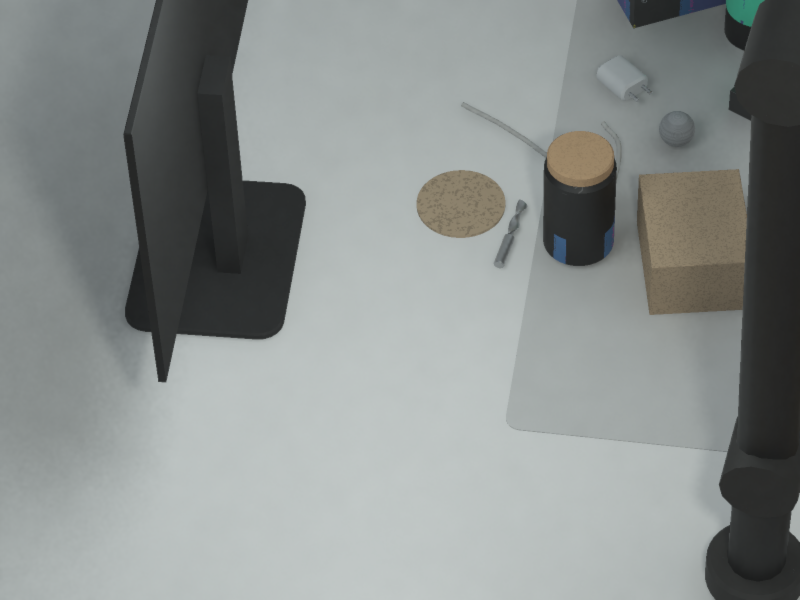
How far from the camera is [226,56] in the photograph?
9.914 feet

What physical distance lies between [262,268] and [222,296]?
5.6 centimetres

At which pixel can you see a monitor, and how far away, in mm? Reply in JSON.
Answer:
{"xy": [177, 178], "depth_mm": 2917}

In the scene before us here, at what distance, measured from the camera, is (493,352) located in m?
3.122

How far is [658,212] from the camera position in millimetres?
3139

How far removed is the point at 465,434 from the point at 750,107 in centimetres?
75.4

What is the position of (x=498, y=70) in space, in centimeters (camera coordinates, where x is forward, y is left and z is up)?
(339.4, -11.2, 26.0)

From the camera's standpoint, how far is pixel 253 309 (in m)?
3.157

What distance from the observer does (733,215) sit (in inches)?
123.37

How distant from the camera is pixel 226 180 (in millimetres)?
3081

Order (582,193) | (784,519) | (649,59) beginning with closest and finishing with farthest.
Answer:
(784,519)
(582,193)
(649,59)

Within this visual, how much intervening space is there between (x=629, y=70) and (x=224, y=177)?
20.97 inches

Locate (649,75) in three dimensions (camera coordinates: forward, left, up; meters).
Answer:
(3.380, -0.282, 0.254)

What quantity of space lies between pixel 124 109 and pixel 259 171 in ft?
0.606

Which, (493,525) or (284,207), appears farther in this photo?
(284,207)

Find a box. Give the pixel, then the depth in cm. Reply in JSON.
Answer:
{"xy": [692, 240], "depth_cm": 311.2}

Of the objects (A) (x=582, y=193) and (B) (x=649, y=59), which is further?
(B) (x=649, y=59)

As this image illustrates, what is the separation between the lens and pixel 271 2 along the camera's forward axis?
11.411 ft

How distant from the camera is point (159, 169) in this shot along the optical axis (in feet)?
9.242
